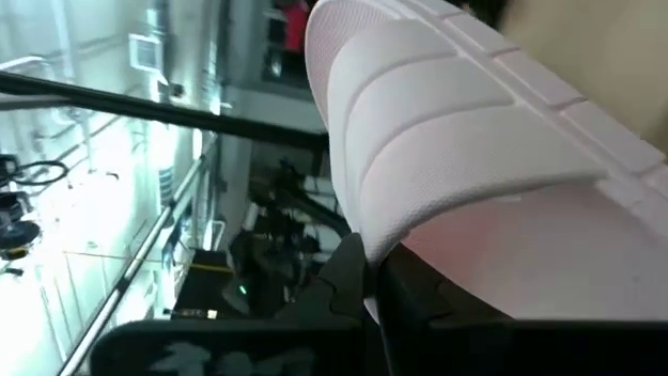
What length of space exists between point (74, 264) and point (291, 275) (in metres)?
3.53

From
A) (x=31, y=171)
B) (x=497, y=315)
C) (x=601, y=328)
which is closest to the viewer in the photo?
(x=601, y=328)

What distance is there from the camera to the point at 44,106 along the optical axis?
0.69 m

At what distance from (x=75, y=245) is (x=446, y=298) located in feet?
13.61

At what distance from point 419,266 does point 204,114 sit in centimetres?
76.4

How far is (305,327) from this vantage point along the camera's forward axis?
0.04m

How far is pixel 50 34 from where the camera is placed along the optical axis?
287.3 centimetres

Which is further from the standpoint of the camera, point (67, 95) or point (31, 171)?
point (31, 171)

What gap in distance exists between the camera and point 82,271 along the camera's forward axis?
11.116ft

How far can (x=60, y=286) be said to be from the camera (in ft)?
10.29

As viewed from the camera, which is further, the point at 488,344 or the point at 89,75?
the point at 89,75

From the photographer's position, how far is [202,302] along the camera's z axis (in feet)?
7.60

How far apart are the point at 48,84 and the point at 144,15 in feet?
12.41

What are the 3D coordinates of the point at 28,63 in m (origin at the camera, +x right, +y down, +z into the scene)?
(-2.355, -0.960, 2.661)

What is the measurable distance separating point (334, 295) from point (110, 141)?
4.49 meters

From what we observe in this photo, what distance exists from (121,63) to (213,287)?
2.83m

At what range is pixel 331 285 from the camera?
7.0 cm

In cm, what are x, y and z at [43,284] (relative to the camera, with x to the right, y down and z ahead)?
(-249.4, 83.0, 294.8)

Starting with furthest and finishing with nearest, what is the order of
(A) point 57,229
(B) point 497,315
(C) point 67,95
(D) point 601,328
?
(A) point 57,229
(C) point 67,95
(B) point 497,315
(D) point 601,328

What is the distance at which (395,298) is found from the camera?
75 millimetres

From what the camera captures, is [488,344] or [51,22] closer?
[488,344]

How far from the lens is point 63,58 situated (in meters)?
3.00

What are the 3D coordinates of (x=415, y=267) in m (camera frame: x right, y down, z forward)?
(0.019, 0.018, 0.080)
